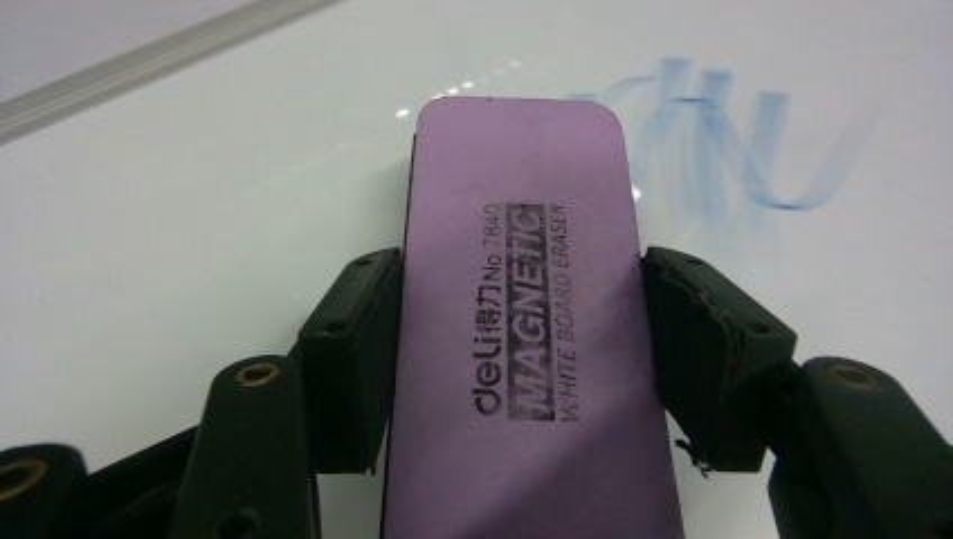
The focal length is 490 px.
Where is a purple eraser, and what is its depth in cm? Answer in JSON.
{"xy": [531, 457], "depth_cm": 7.7}
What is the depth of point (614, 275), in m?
0.091
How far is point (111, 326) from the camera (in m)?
0.130
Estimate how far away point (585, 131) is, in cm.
10.5
